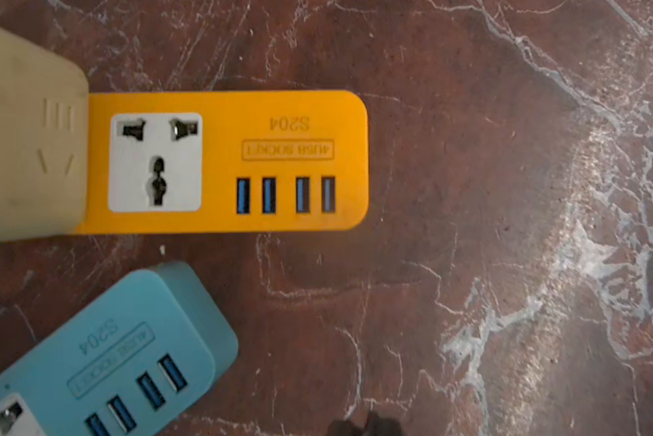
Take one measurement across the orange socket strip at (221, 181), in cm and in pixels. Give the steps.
Actual size ≈ 4.9 cm
Opposite edges: (220, 92), (222, 231)
Apparent size = √((222 − 220)² + (231 − 92)²) = 139 px
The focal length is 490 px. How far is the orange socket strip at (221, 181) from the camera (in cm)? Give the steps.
Distance from the camera = focal length × actual size ÷ apparent size = 490 × 4.9 ÷ 139 = 17.3 cm
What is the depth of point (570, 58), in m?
0.22
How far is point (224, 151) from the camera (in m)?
0.18
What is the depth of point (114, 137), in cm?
18.2
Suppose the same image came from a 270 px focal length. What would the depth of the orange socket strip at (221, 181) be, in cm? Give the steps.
Distance from the camera = focal length × actual size ÷ apparent size = 270 × 4.9 ÷ 139 = 9.5 cm
